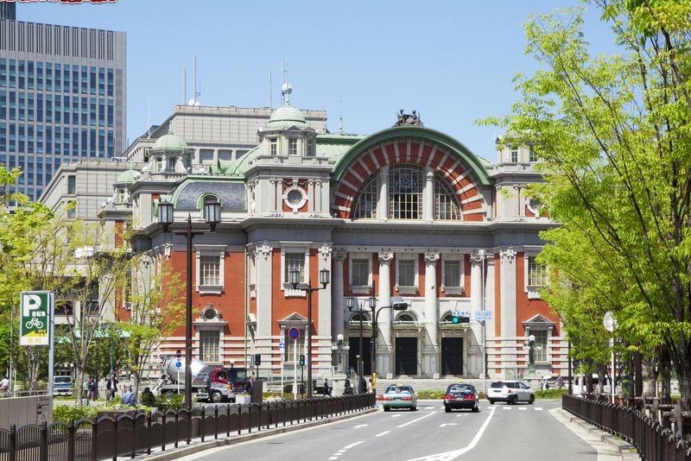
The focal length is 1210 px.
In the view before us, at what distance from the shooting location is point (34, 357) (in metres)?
58.2

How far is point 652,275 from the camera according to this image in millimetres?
22626

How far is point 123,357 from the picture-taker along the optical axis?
3100 inches

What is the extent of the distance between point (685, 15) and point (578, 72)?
9.16 metres

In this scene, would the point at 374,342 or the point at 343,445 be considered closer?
the point at 343,445

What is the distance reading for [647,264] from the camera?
2259cm

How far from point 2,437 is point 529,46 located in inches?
505

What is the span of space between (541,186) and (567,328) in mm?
27221

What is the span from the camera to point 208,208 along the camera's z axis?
122 feet

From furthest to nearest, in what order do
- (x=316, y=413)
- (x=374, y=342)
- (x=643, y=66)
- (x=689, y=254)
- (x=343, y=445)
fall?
(x=374, y=342), (x=316, y=413), (x=343, y=445), (x=643, y=66), (x=689, y=254)

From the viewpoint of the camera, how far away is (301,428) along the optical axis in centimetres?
4254

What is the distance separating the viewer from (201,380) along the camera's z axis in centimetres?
7684

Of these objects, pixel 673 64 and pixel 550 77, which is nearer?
pixel 673 64

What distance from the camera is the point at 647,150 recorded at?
74.2ft

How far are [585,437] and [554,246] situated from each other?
1720 cm

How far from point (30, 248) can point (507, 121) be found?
26.2m

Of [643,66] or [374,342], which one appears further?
[374,342]

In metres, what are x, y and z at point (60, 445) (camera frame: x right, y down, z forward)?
(-5.01, 3.79, 21.44)

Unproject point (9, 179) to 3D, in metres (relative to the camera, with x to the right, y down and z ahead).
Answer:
(-10.85, -1.63, 39.58)

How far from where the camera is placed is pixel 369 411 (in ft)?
196

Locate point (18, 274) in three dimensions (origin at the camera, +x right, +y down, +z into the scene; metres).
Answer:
(-12.92, 1.73, 48.30)

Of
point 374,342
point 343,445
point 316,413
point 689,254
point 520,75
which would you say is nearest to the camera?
point 689,254

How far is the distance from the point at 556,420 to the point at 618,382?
23887 millimetres
